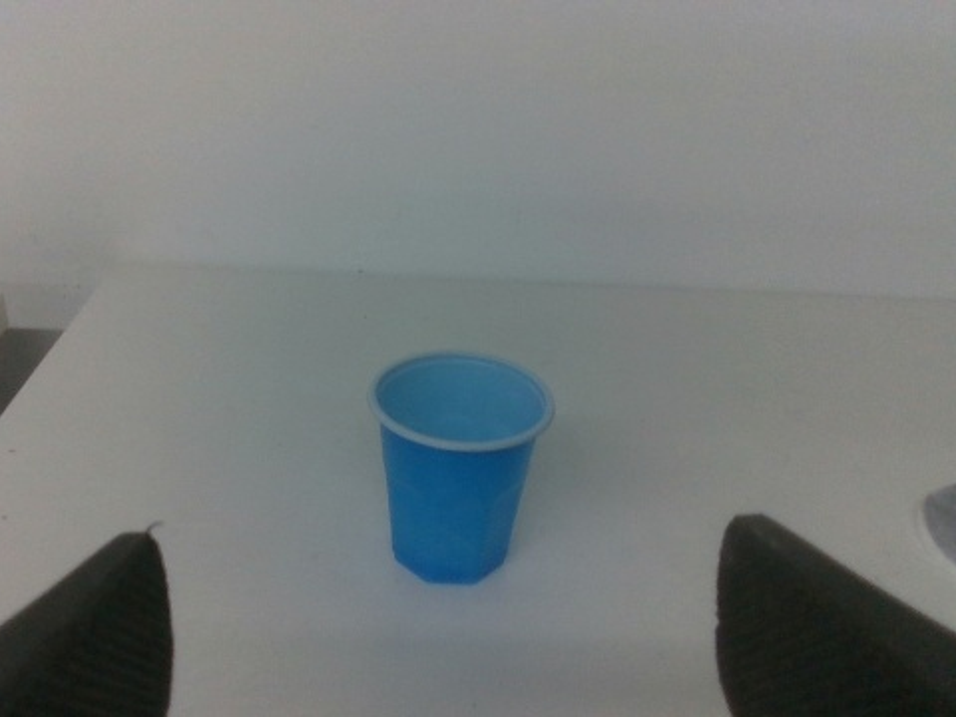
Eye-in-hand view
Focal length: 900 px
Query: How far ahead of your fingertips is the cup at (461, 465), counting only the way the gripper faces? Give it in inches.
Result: 7.4 in.
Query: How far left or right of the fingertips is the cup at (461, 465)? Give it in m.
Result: 0.013 m right.
